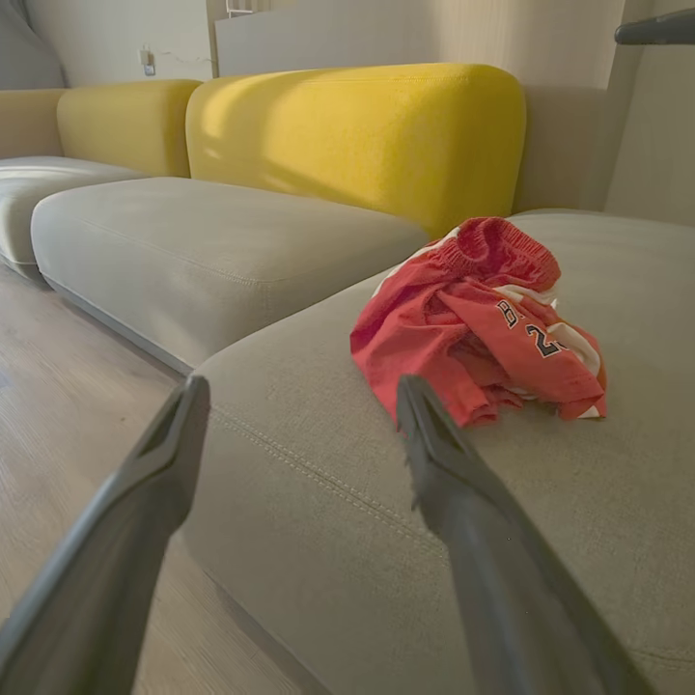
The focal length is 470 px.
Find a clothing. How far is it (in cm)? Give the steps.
Pixel: (474, 318)
Endpoints: (352, 329), (558, 316)
Size in pixels = √((558 - 352)² + (329 - 316)²) = 206 px
Real size ≈ 17.8 cm
Distance from the camera = focal length × real size / size in pixels = 470 × 17.8 / 206 = 40.6 cm
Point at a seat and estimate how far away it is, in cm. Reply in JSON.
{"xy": [665, 483], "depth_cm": 33.8}
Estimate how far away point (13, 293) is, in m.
1.649
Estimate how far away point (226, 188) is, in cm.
136.3
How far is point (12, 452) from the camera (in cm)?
91.0
